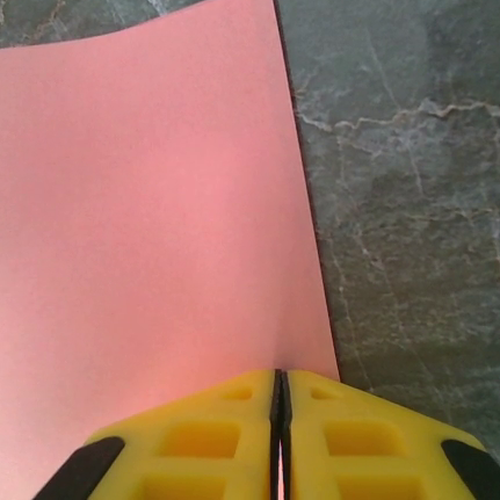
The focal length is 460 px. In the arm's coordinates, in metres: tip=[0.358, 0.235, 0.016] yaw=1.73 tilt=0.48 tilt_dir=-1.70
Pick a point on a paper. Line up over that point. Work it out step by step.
Paper: pixel (104, 198)
Where the gripper would land: (284, 388)
Error right in the picture: about -0.040 m
Error up in the picture: about 0.037 m
Picture right, in the arm's axes = (cos(yaw), sin(yaw)) = (cos(1.73), sin(1.73)) = (-0.159, 0.987)
Picture up, in the arm's axes = (-sin(yaw), cos(yaw)) = (-0.987, -0.159)
Move = error right * picture right + error up * picture up = -0.040 * (-0.159, 0.987) + 0.037 * (-0.987, -0.159) = (-0.030, -0.045) m
Goal = tip + move = (0.358, 0.235) + (-0.030, -0.045) = (0.328, 0.190) m
Length of the move = sqrt((-0.030)^2 + (-0.045)^2) = 0.054 m
Lined up before the move (within 0.02 m)? 0.054 >= 0.02, so no
